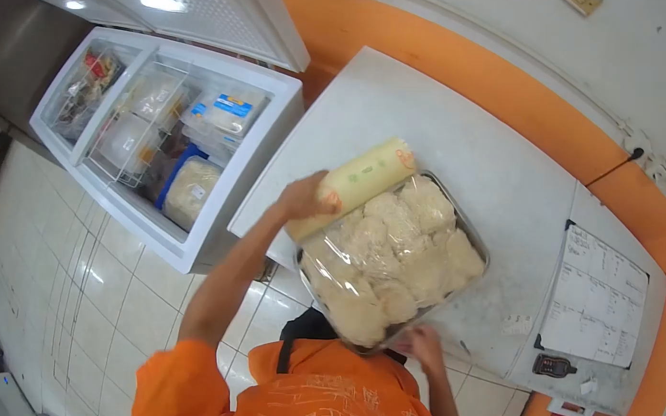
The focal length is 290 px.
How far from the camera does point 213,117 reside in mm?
847

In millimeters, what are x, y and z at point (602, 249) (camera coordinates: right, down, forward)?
(894, 133, 660)

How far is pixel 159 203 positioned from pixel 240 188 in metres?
0.59

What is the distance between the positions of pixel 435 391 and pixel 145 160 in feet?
3.93

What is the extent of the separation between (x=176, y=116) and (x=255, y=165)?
52.0 centimetres

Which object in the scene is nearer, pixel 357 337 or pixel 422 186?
pixel 357 337

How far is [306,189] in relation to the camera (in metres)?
0.58

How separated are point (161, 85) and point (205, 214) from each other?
0.64 metres

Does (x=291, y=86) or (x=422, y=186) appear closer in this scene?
(x=422, y=186)

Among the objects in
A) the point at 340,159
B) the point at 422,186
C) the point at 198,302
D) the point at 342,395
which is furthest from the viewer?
the point at 340,159

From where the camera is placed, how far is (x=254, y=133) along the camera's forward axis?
2.697ft

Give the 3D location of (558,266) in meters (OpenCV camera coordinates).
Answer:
(0.642, 0.167, 0.647)

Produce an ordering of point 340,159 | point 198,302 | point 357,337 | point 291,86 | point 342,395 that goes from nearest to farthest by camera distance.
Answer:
point 342,395
point 198,302
point 357,337
point 340,159
point 291,86

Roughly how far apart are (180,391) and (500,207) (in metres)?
0.80

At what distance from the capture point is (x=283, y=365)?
1.588 feet

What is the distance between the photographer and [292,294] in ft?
4.75

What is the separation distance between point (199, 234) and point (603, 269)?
1.26m

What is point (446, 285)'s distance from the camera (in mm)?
585

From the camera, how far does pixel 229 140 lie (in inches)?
37.59

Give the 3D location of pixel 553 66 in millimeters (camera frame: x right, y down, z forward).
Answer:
(581, -398, 558)

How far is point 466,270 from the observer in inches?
23.64

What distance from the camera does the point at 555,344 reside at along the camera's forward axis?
1.919ft
